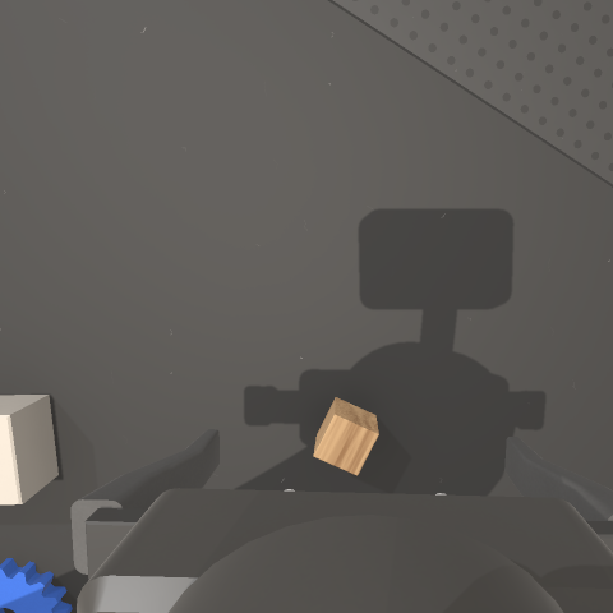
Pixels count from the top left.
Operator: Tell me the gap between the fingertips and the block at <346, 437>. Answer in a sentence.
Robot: The distance separating the block at <346, 437> from the fingertips is 4.6 cm.
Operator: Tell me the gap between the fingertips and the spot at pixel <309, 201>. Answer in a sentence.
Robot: The distance separating the spot at pixel <309, 201> from the fingertips is 11.5 cm.
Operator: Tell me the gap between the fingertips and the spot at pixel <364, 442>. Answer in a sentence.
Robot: The distance separating the spot at pixel <364, 442> from the fingertips is 4.7 cm.
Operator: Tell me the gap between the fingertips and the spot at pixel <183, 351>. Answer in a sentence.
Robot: The distance separating the spot at pixel <183, 351> from the fingertips is 11.0 cm.
